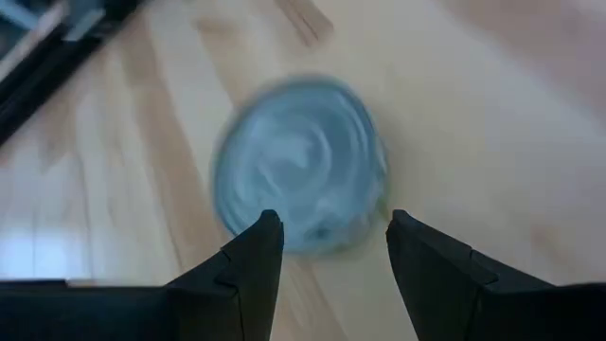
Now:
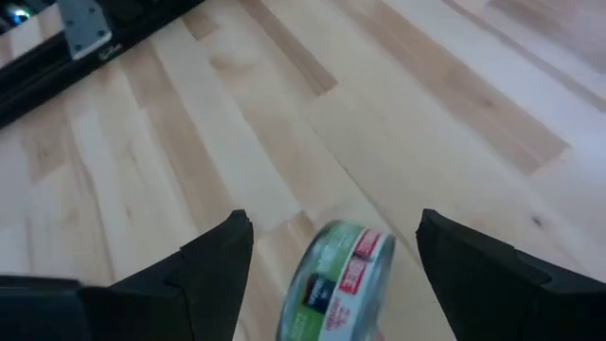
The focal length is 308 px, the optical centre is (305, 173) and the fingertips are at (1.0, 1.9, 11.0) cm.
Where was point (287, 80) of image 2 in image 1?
[274, 33]
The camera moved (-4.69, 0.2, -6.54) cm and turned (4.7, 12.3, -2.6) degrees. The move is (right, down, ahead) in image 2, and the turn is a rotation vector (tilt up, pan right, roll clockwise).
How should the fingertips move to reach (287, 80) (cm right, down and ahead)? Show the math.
In image 1: (274, 33)
Lens distortion: small
With the camera's turn undone = (274, 33) rotated by (-4.7, -12.3, 2.6) degrees = (213, 54)
Parallax in x = 213 - 287 = -74 px
Pixels from centre = 213 - 305 = -92 px
Depth = (focal length * move right - pixels from centre * move ahead) / parallax = (308 * (-4.69) - (-92) * (-6.54)) / (-74) = (-1444.52 - 601.68) / (-74) = -2046.2 / (-74) = 27.7 cm
Right of the camera = (x - centre x) * depth / focal length = (287 - 305) * 27.7 / 308 = -1.6 cm
Down from the camera = (y - centre y) * depth / focal length = (80 - 173) * 27.7 / 308 = -8.4 cm
From the fingertips = (right, down, depth) - fingertips = (-1.6, -8.4, 27.7) - (1.0, 1.9, 11.0) = (-2.6, -10.3, 16.7) cm
Would closing now pinch that exact spot? no
